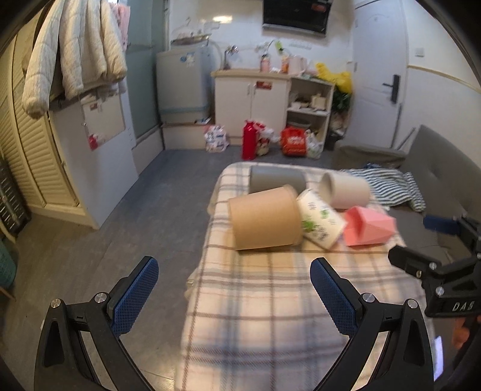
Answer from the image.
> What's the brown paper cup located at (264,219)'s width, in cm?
about 8.6 cm
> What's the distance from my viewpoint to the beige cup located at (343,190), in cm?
about 29.6 cm
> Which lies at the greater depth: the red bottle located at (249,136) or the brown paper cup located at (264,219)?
the red bottle
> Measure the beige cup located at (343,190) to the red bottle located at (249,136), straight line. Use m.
about 1.343 m
